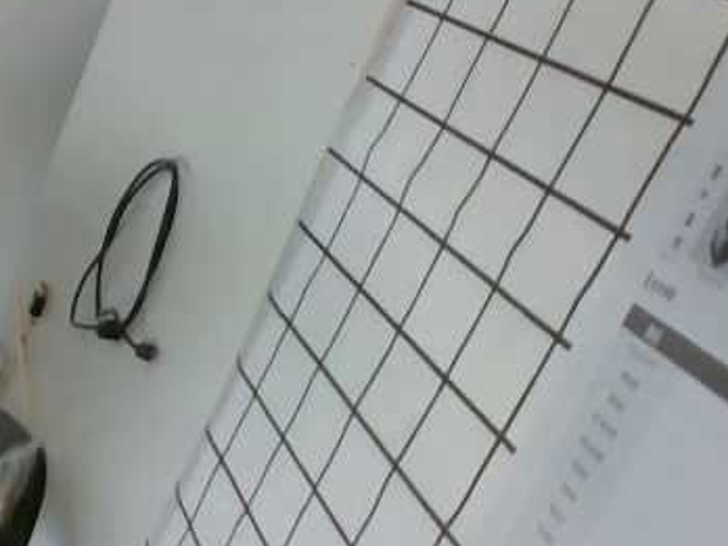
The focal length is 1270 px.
Depth estimate for the spot at pixel (137, 490), please. Give it in m. Just the number.
0.731
How far back from the lens is the spot at pixel (237, 258) (m)? Just the number.
0.731
How far is the spot at pixel (620, 415) from where the picture was taken (m)? Just the number.
0.403
How far is the spot at pixel (134, 513) from me, looking through this camera (m)? Just the number.
0.720
Find the depth of the spot at pixel (655, 423). Give it in m. Just the number.
0.385
